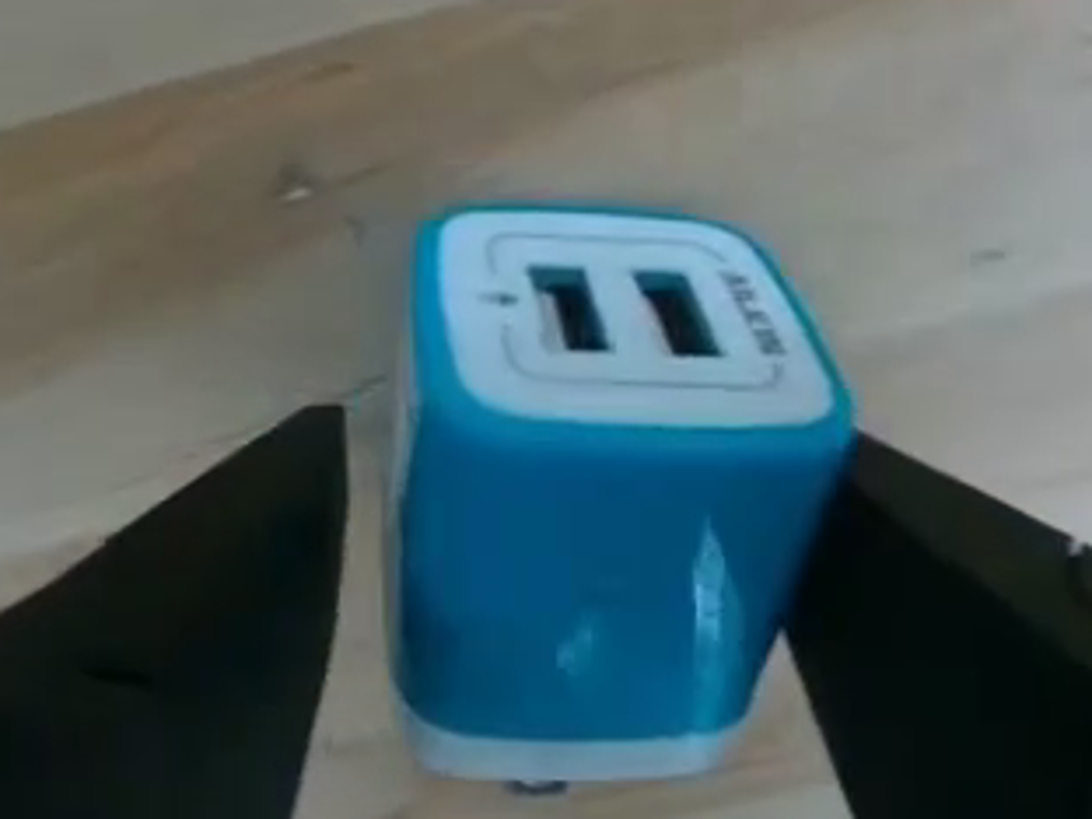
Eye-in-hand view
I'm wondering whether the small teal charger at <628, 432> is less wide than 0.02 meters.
no
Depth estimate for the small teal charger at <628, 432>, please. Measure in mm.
Close to 77 millimeters.
